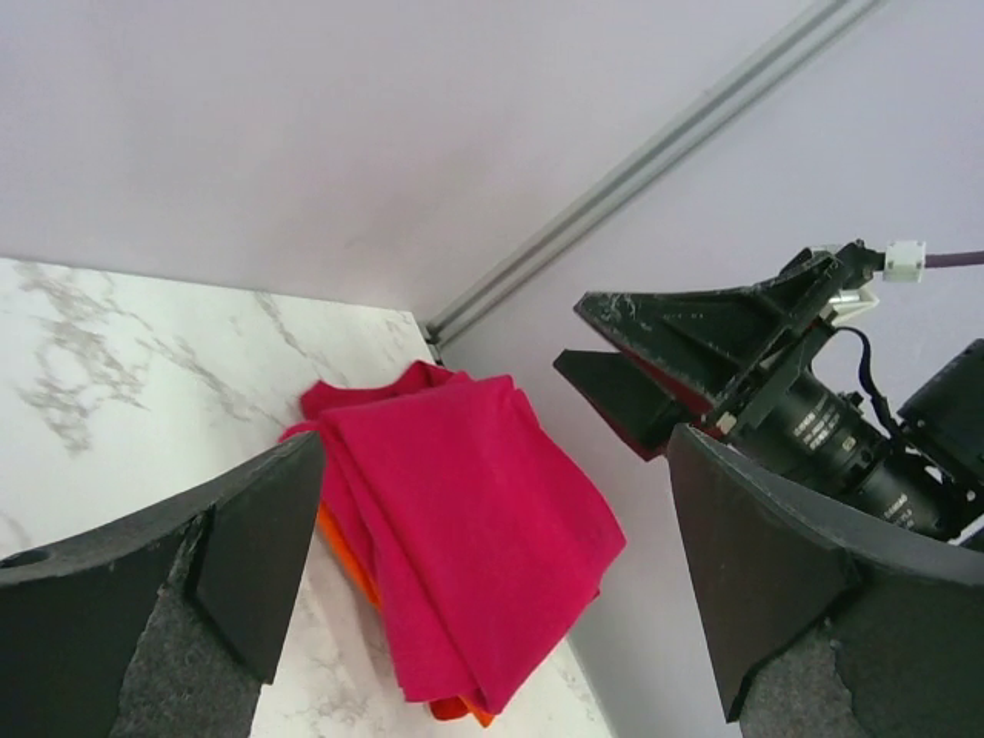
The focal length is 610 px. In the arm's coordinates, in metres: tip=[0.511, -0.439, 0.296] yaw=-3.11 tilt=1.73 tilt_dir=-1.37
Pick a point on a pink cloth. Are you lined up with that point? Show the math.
Pink cloth: pixel (486, 538)
Spot straight below the gripper: below the picture
Offset right in the picture ≈ 0.175 m
Offset up in the picture ≈ 0.167 m
Picture right, in the arm's axes = (cos(yaw), sin(yaw)) = (cos(-3.11), sin(-3.11)) = (-1.000, -0.032)
Picture up, in the arm's axes = (-sin(yaw), cos(yaw)) = (0.032, -1.000)
Move = offset right × picture right + offset up × picture up = 0.175 × (-1.000, -0.032) + 0.167 × (0.032, -1.000) = (-0.170, -0.173) m
Target = tip + move = (0.511, -0.439) + (-0.170, -0.173) = (0.341, -0.612) m
Distance to move = √((-0.170)² + (-0.173)²) = 0.243 m
Lined up (within 0.02 m)? 0.243 ≥ 0.02, so no
